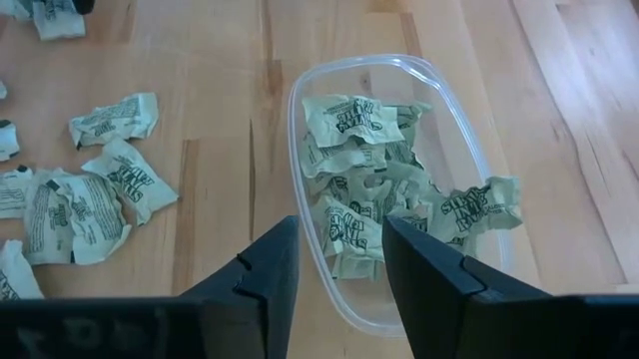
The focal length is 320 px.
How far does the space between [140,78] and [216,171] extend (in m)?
0.090

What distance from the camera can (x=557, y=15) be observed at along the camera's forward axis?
0.275 meters

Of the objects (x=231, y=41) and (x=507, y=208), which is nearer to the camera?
(x=507, y=208)

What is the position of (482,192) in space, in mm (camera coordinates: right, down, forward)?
(78, 7, 154)

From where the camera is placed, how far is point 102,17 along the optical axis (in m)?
0.240

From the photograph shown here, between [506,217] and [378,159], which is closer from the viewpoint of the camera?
[506,217]

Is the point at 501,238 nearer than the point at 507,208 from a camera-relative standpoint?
No

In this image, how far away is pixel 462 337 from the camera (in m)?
0.063

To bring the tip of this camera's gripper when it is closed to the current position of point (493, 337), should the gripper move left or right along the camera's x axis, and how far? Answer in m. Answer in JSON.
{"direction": "right", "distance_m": 0.019}

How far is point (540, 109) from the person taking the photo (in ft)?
0.786

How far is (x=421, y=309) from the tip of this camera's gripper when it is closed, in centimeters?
3.6

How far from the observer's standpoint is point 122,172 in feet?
0.630

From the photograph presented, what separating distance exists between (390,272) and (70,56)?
0.260 meters

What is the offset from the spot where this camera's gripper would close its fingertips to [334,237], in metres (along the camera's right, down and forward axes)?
(-0.003, 0.009, 0.046)

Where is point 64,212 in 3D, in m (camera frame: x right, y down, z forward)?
(-0.143, 0.019, 0.181)

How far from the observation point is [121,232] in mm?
182

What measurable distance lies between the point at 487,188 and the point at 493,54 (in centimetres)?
15.7

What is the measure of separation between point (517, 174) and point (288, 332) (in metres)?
0.200

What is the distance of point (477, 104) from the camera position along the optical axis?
9.36 inches

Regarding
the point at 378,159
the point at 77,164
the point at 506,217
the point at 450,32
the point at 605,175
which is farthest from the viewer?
the point at 450,32

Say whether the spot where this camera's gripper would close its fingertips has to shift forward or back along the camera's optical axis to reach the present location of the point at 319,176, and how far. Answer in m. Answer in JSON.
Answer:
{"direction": "forward", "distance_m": 0.056}

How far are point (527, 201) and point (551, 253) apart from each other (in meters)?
0.035

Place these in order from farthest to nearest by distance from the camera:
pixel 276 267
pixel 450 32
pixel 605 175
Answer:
pixel 450 32 → pixel 605 175 → pixel 276 267

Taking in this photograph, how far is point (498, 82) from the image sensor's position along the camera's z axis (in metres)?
0.246

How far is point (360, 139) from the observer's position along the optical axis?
0.172m

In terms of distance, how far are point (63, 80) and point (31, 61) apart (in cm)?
2.8

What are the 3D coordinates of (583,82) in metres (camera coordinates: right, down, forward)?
(0.207, -0.076, 0.251)
